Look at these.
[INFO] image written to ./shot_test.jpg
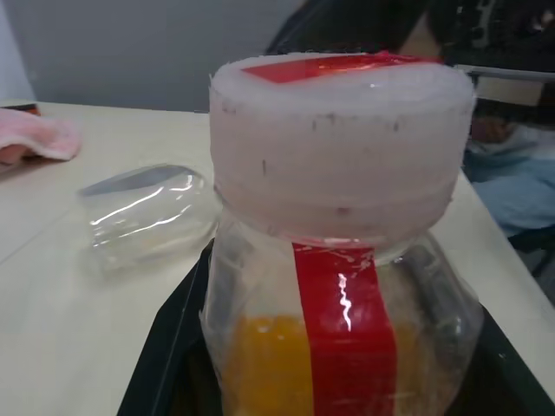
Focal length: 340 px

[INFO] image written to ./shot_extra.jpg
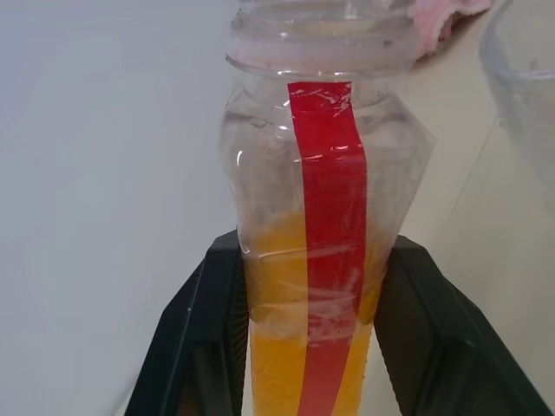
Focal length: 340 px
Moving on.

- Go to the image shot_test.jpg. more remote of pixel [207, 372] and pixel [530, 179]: Pixel [530, 179].
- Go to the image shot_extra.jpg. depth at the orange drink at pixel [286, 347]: 0.080 m.
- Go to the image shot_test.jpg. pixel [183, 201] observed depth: 0.252 m.
